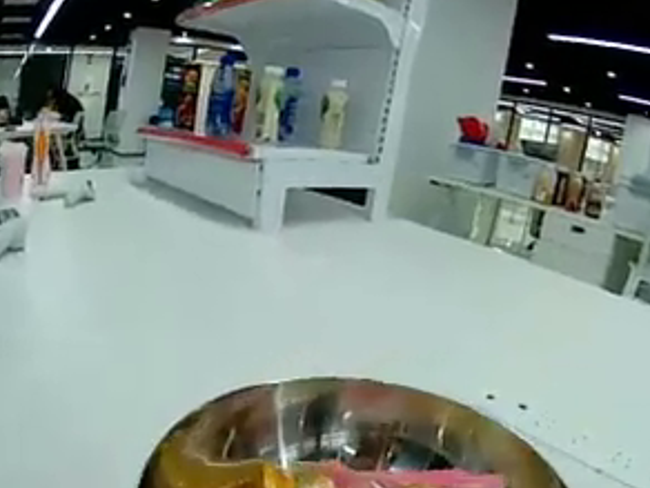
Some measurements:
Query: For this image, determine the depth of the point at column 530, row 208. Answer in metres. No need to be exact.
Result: 2.40 m.
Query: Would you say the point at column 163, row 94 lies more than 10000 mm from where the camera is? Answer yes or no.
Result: No.
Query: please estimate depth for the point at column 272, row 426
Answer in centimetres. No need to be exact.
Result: 24 cm.
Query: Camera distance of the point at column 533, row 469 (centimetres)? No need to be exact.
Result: 20 cm.
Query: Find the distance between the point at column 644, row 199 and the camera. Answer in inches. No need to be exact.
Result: 70 in.
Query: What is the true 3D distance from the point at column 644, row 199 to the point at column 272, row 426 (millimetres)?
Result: 2145 mm.
